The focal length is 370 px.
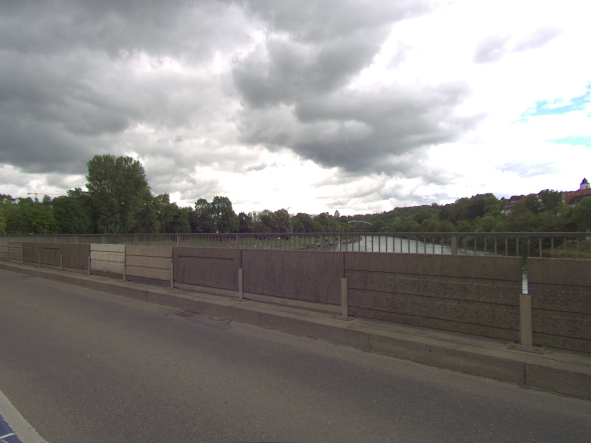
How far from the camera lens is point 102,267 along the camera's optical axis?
32.1ft

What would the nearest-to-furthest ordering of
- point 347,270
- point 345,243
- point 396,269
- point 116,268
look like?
point 396,269 → point 347,270 → point 345,243 → point 116,268

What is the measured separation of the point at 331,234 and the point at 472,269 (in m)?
3.16

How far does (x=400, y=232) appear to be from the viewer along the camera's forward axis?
20.9 ft

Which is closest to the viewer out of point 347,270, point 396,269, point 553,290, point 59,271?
point 553,290

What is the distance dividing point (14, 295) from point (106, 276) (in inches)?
81.4

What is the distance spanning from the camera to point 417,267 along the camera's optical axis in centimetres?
457

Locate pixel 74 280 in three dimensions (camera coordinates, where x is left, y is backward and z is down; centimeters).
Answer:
(609, -975, 159)

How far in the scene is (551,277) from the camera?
3.87m

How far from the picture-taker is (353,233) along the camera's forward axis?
270 inches

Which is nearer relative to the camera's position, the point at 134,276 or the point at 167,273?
the point at 167,273

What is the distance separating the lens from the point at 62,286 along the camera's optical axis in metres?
9.85

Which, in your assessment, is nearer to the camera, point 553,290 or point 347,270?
point 553,290

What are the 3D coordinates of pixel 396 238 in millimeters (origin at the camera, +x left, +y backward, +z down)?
(-1727, -6469, 281)

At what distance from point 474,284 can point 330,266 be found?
1.85m

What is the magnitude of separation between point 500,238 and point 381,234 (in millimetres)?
1767

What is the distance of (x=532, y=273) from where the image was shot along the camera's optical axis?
388cm

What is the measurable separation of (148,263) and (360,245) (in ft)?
15.9

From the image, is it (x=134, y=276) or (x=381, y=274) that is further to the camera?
(x=134, y=276)

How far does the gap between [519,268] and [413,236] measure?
2356 millimetres

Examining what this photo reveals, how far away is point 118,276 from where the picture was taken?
924 centimetres

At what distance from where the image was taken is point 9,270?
13.6m

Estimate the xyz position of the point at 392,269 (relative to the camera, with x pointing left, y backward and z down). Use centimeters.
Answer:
(-122, -481, 59)
